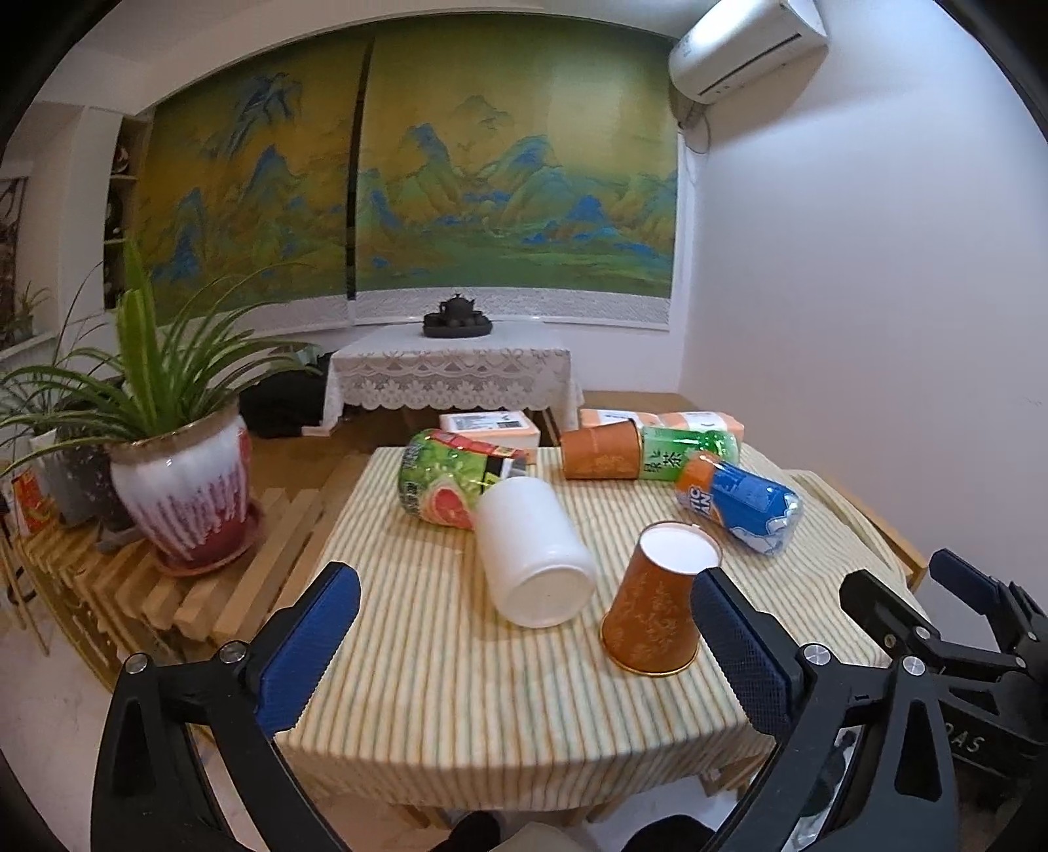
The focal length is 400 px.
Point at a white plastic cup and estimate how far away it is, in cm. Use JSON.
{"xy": [531, 554], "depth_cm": 24.3}
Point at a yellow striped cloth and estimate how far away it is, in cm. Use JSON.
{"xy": [459, 689], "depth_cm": 21.5}
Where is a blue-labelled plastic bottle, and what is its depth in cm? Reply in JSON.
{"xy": [744, 502], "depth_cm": 33.6}
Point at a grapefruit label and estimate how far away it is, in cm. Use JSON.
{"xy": [439, 482], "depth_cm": 33.1}
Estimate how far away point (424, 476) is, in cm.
33.4
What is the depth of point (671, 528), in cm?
23.8
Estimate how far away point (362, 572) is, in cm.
30.5
